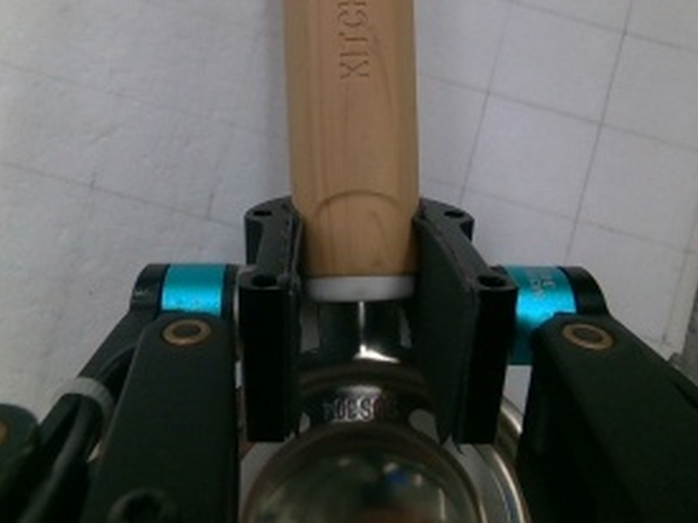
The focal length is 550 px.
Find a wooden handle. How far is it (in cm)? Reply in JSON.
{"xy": [349, 29], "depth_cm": 8.3}
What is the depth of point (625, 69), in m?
0.112
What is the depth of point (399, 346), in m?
0.087
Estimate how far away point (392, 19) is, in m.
0.084
